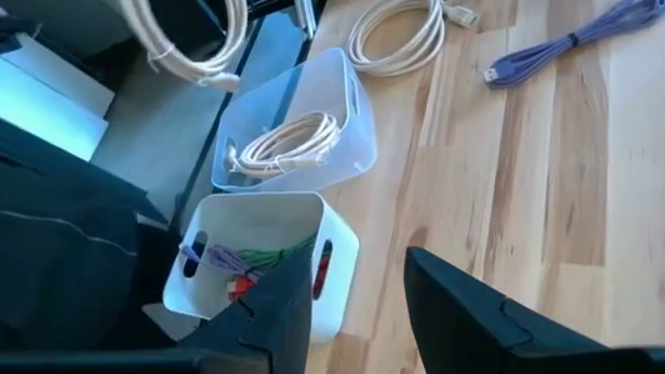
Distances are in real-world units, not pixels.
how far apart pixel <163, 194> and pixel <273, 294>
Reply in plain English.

In the real scene, pixel <163, 194> and pixel <273, 294> are separated by 2.634 metres, point to point.

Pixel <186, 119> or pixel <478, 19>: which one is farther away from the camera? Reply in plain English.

Of pixel <186, 119> and pixel <478, 19>, the one with the larger depth is pixel <186, 119>.

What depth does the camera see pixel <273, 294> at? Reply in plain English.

Along the camera's viewing axis, pixel <273, 294> is 0.076 metres out.

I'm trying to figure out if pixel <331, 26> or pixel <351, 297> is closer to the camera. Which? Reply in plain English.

Weighing pixel <331, 26> against pixel <351, 297> for camera distance, the nearer is pixel <351, 297>.

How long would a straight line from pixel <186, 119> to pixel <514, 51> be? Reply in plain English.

Measured in 3D, the distance from pixel <186, 119> to pixel <514, 51> is 2.651 metres.

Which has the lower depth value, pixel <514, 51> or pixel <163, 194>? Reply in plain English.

Weighing pixel <514, 51> against pixel <163, 194> for camera distance, the nearer is pixel <514, 51>.

